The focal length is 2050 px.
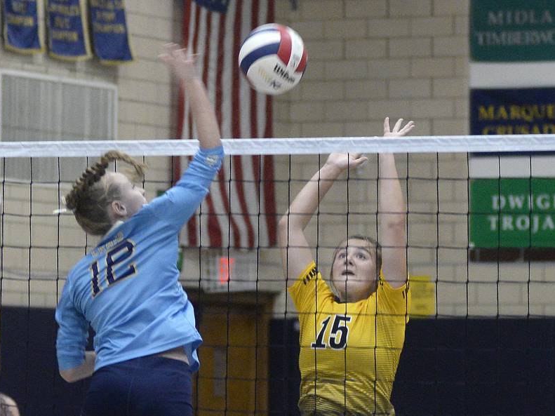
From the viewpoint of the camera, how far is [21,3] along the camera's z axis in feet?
59.8

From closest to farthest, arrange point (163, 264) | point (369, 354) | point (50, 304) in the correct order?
point (163, 264) < point (369, 354) < point (50, 304)

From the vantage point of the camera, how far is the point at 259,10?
842 inches

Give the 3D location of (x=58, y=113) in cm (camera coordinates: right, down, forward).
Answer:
(-201, -87, 1888)

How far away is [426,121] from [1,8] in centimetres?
509

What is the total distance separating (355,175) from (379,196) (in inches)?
512

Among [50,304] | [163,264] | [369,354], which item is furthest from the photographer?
[50,304]

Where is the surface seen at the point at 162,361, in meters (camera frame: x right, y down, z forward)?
(-0.35, 0.47, 6.23)

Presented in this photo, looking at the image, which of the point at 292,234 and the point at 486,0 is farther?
the point at 486,0

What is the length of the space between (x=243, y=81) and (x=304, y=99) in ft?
3.36

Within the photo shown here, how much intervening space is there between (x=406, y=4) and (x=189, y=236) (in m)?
3.49

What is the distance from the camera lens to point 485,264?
20648mm

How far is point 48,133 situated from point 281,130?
12.3 ft

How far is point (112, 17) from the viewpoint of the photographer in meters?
19.4

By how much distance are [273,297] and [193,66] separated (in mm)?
15105

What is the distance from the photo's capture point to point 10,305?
58.8 feet

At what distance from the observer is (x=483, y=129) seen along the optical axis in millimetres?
20973

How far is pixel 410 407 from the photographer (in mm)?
19424

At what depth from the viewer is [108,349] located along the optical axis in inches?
250

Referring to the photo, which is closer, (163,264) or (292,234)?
(163,264)

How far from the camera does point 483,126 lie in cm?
2102

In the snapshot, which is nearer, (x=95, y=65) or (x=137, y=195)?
(x=137, y=195)

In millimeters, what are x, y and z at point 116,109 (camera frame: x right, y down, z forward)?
(-1545, -940, 19645)
